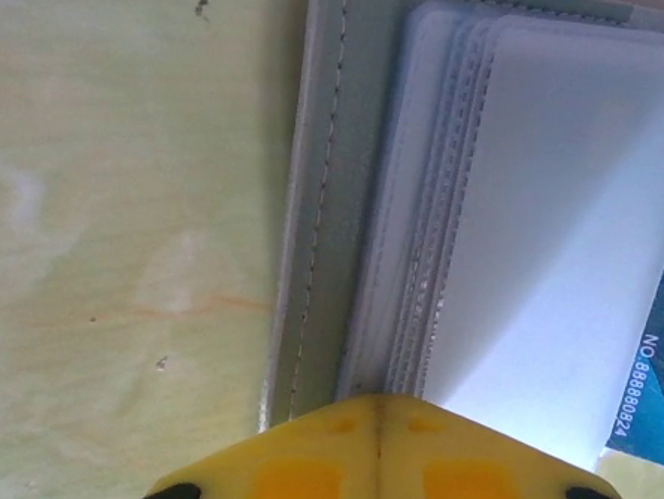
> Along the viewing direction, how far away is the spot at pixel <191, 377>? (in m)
approx. 0.086 metres
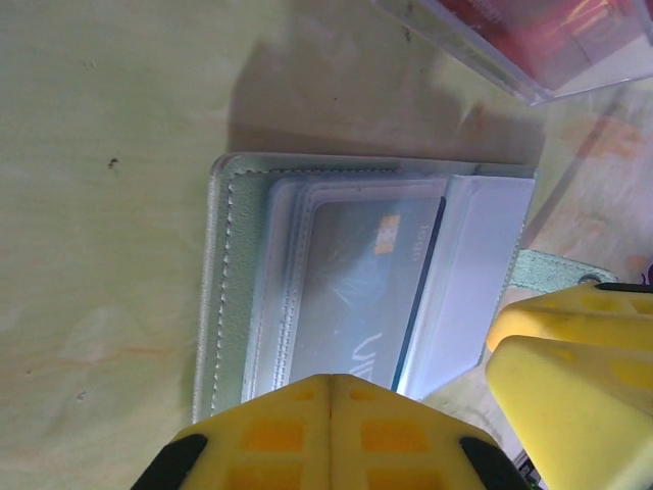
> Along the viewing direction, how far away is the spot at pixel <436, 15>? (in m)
approx. 0.099 metres
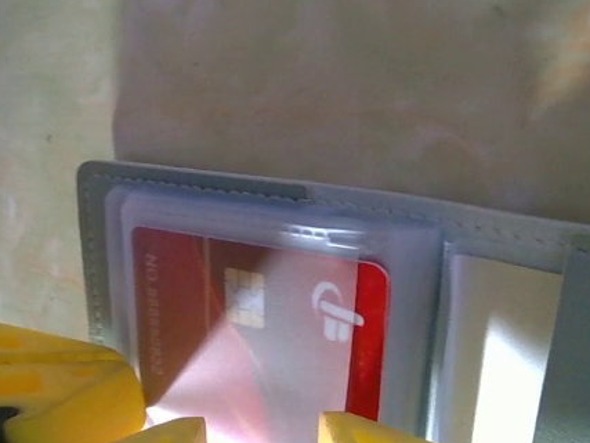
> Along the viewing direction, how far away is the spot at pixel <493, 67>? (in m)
approx. 0.085 metres
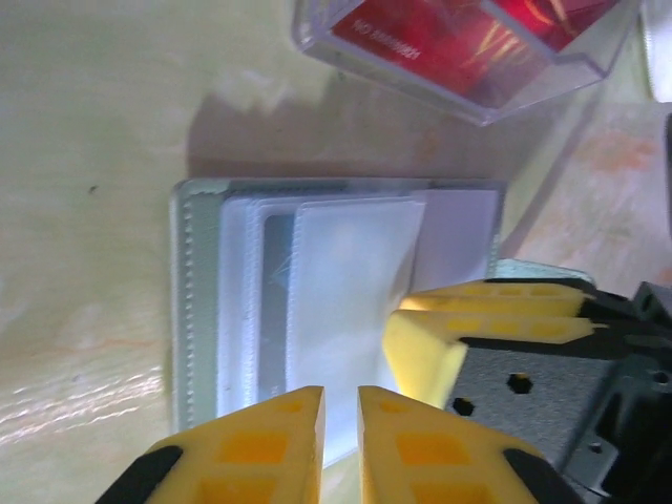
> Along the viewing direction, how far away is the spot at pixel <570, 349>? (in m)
approx. 0.103 metres
